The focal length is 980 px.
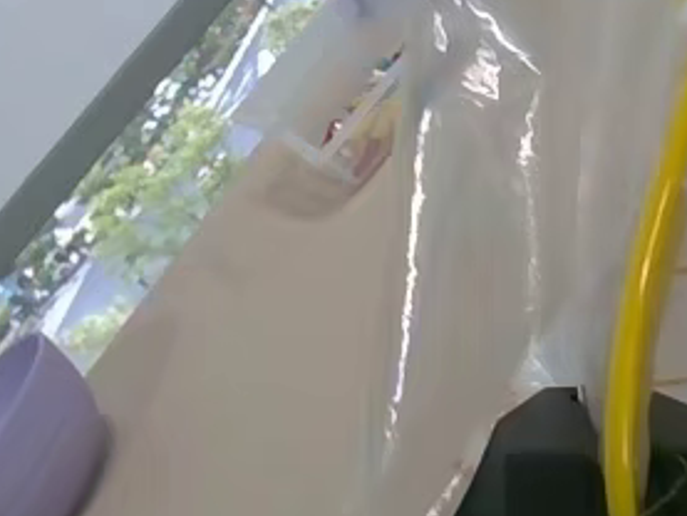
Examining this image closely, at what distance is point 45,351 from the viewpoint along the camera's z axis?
1.556 ft

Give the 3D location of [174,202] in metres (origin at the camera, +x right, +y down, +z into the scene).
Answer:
(-0.142, -0.047, 0.885)

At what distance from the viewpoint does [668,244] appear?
6.8 cm

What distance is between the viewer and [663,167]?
6.5 centimetres

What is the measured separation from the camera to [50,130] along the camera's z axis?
33.09 inches

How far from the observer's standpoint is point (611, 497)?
0.221ft

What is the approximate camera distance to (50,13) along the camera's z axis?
0.83m

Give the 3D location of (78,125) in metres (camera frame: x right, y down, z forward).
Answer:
(-0.211, -0.106, 0.847)

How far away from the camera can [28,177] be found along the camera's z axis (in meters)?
0.83

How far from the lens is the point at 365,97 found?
1.691ft

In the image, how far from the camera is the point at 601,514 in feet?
0.21

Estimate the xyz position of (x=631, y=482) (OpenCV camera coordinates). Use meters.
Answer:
(0.021, 0.016, 0.068)
